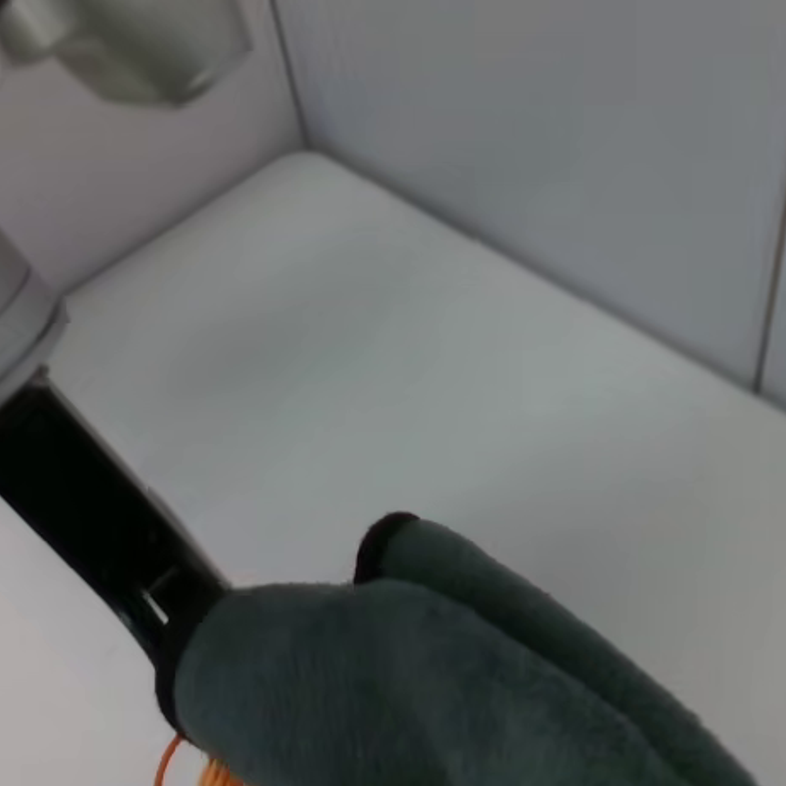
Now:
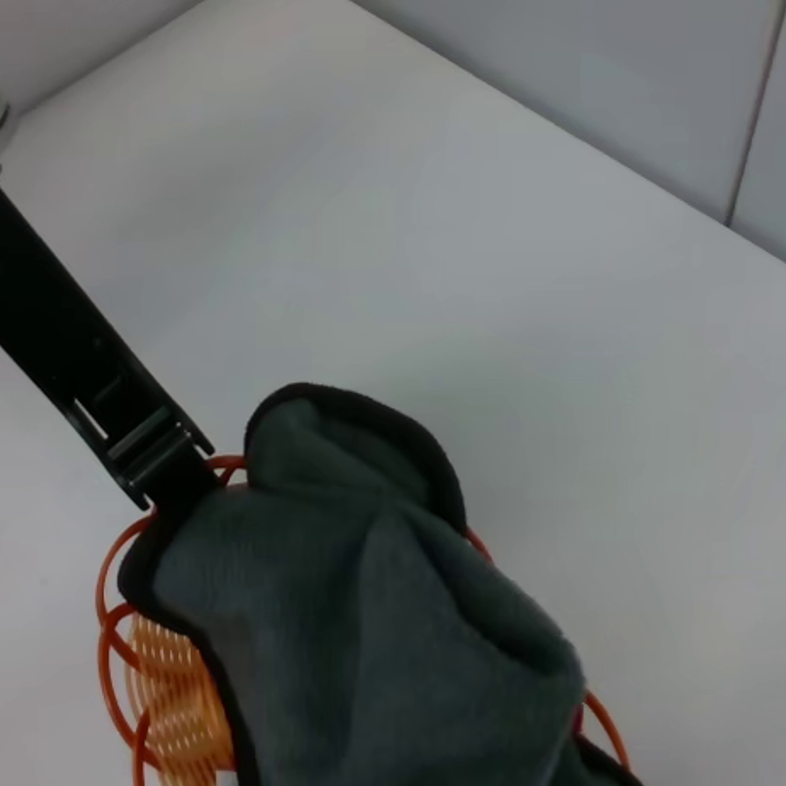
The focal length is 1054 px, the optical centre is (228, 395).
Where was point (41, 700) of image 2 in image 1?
out of view
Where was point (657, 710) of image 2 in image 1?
out of view
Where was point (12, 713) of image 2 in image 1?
out of view
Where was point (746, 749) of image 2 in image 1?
out of view
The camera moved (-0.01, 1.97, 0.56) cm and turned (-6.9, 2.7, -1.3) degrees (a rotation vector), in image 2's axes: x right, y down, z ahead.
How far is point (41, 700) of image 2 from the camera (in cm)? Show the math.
Match in image 1: out of view, so can't triangulate
Estimated depth ≈ 35.3 cm
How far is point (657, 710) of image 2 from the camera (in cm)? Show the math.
Match in image 1: out of view, so can't triangulate
Estimated depth ≈ 30.9 cm
